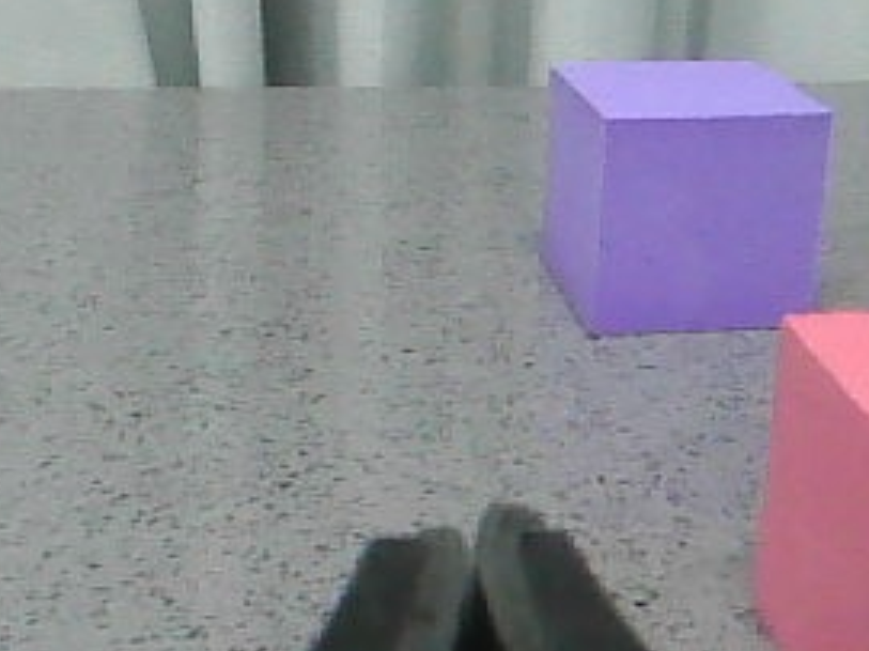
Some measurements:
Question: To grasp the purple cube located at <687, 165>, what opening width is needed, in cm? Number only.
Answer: 7.7

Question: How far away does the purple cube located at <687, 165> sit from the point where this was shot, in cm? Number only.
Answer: 39.9

